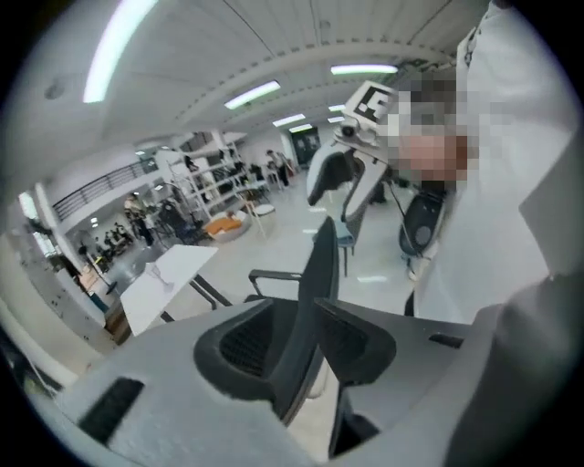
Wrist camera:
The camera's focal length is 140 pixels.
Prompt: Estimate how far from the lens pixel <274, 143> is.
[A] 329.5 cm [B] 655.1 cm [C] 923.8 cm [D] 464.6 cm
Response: [D]

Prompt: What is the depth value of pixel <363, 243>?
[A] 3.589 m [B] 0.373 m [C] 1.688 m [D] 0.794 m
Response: [C]

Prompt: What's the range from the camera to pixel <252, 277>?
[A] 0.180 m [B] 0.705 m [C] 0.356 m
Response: [B]

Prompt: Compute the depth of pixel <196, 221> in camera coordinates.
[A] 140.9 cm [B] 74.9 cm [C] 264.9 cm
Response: [C]

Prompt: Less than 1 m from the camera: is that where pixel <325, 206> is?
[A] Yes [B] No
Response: [B]

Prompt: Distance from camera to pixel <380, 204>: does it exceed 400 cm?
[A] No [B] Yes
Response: [A]

